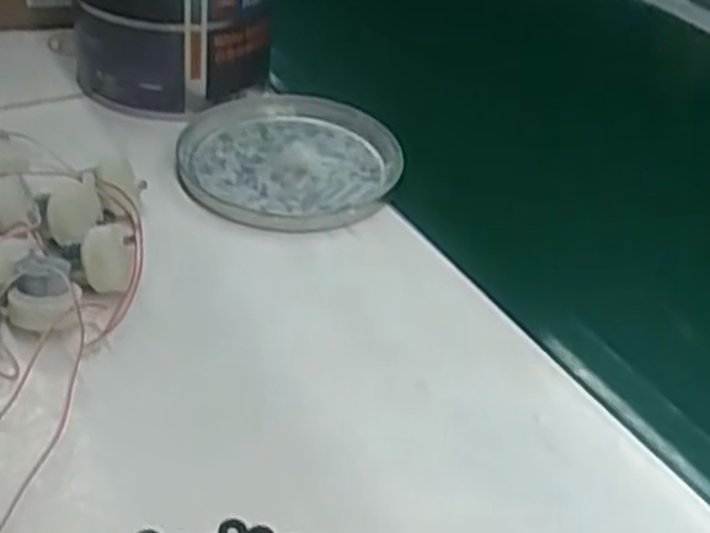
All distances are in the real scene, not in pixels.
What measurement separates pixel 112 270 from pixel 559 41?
840mm

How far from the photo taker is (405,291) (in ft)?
1.46

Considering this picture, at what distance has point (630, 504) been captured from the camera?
1.181 ft

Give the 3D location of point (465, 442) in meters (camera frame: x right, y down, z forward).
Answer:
(0.046, 0.074, 0.372)

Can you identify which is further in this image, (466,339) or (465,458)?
(466,339)

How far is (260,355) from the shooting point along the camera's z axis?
16.08 inches

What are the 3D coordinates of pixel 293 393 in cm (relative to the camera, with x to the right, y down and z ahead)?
(-2.7, 5.6, 39.1)

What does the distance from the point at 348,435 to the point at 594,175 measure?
114.7 cm

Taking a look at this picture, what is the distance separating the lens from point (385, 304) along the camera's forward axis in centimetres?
43.6

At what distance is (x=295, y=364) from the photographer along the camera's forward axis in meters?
0.40

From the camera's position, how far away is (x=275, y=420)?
37.9cm

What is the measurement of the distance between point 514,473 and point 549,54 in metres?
0.91

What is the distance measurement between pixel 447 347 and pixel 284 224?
118 millimetres

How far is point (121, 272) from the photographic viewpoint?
40.9cm

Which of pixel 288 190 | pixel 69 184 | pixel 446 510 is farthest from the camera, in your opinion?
pixel 288 190

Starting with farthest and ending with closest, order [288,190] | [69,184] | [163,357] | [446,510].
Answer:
1. [288,190]
2. [69,184]
3. [163,357]
4. [446,510]

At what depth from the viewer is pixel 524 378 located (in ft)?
1.33

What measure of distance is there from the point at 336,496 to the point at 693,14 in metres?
0.64

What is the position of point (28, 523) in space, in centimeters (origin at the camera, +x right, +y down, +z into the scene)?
(-11.9, 9.4, 31.4)

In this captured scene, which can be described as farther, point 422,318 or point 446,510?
point 422,318

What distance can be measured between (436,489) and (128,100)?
0.33 meters

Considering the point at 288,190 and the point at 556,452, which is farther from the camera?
the point at 288,190

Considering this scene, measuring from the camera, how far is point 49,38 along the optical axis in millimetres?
607
